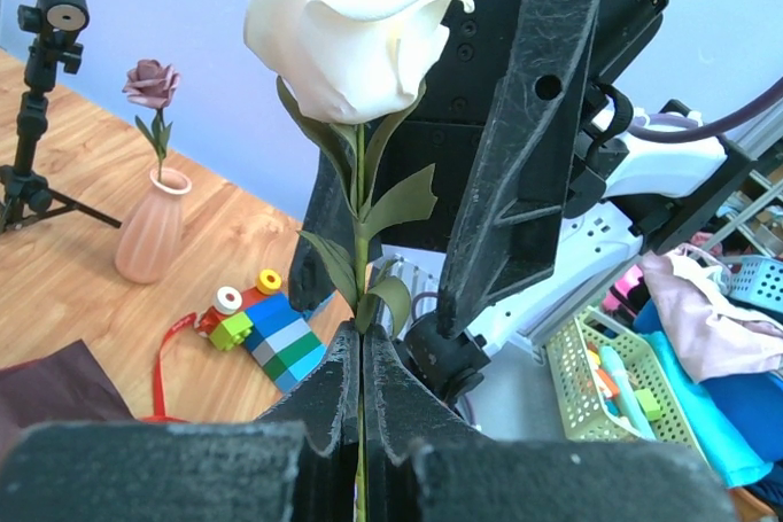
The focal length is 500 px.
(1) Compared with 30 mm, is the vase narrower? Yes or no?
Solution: no
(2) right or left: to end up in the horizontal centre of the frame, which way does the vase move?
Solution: right
